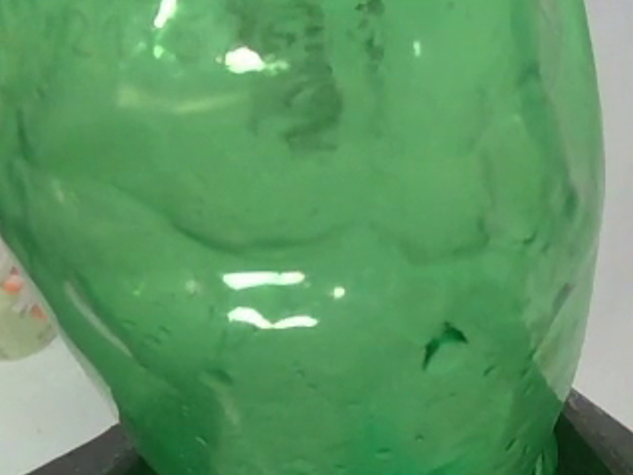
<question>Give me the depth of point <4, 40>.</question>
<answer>It's roughly 6.5 cm from the lens.</answer>
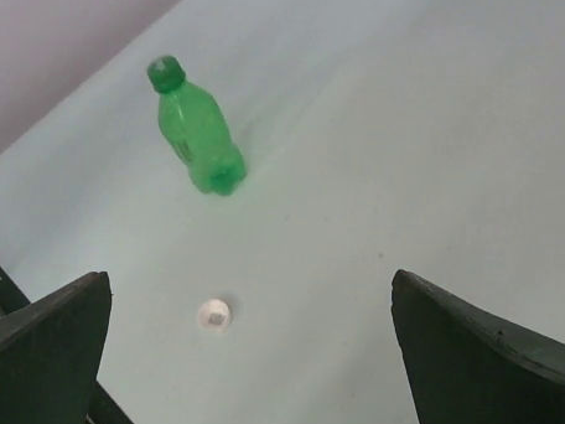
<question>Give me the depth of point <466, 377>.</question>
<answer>It's roughly 9.9 cm from the lens.</answer>
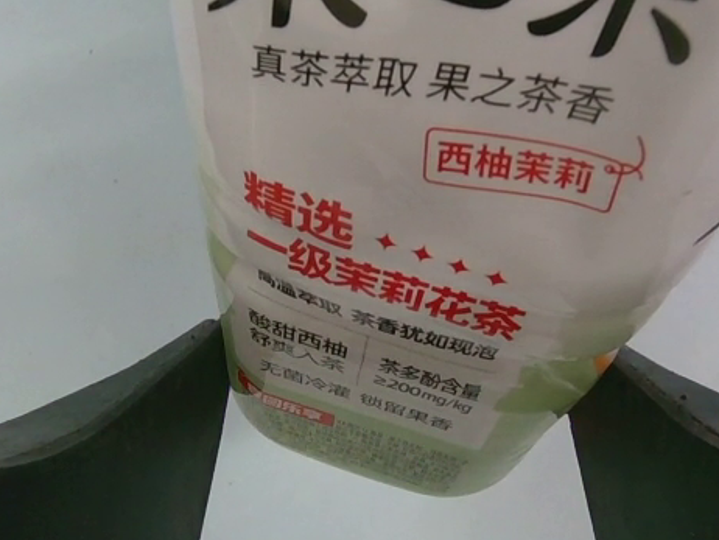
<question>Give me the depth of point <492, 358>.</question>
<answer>It's roughly 10.1 cm from the lens.</answer>
